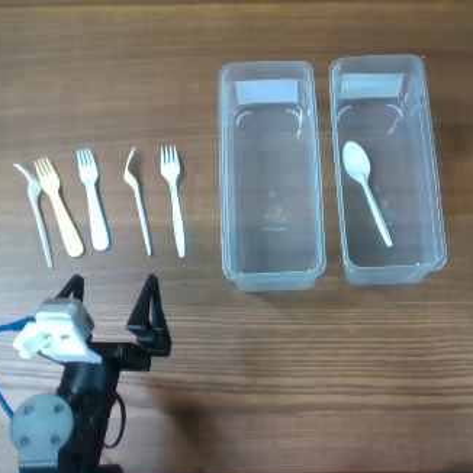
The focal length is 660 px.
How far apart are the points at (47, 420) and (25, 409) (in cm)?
2.3
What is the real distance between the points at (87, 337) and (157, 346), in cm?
7.4
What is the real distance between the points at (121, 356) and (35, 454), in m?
0.130
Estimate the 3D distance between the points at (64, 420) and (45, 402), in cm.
2.5
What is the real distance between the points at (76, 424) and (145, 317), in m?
0.133
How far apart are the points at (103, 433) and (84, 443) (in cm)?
4.9
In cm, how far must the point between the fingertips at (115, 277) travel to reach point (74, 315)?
6.6
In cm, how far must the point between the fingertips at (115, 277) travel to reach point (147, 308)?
7.7
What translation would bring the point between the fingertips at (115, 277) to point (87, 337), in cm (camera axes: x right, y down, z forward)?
-1.5, 6.1, -5.2
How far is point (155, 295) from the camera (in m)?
0.729
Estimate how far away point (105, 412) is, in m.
0.679
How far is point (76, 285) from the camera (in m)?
0.757
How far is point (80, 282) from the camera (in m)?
0.765
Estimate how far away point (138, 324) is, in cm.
67.5
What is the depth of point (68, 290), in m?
0.744
